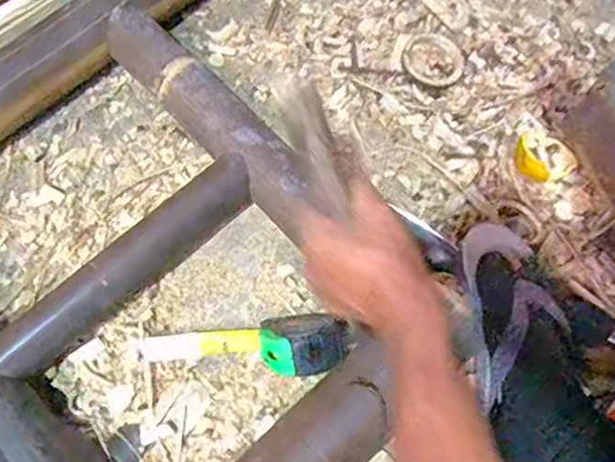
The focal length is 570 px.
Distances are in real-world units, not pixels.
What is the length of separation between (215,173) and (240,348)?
0.181 m

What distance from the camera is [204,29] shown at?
70.4 centimetres

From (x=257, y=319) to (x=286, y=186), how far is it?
5.67 inches

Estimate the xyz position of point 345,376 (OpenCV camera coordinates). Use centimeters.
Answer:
(3.4, 13.1, 51.5)

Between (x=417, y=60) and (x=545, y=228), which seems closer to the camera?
(x=545, y=228)

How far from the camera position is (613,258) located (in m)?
0.599

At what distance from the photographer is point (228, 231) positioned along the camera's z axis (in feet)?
2.063

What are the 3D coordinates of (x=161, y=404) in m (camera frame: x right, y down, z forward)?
(-0.146, 0.173, 0.565)

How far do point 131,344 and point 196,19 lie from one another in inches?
15.92

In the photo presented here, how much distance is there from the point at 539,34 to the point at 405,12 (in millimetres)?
163

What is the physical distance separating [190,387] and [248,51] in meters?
0.401

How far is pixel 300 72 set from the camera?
0.695 m

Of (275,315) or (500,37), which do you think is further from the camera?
(500,37)

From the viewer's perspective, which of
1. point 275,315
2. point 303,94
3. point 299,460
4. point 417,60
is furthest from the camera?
point 417,60

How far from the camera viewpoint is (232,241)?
62.7cm

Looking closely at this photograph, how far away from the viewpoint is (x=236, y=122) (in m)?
0.593

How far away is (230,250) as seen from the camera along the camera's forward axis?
625 millimetres

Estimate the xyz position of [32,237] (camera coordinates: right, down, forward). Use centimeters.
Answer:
(-30.3, 0.7, 61.8)

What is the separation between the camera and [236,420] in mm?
567

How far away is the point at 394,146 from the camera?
0.657 meters

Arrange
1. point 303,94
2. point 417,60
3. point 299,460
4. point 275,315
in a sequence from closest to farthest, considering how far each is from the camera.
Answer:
point 303,94
point 299,460
point 275,315
point 417,60

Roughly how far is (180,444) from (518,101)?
52.3 centimetres
